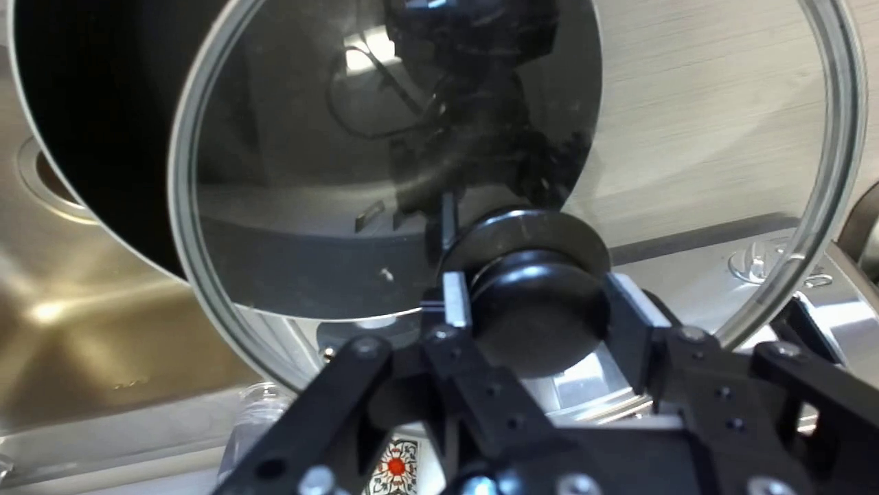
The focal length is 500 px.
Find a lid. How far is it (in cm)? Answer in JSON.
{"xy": [663, 119], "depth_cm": 35.7}
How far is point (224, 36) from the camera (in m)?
0.15
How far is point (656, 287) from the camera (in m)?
0.38
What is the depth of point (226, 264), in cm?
19.6
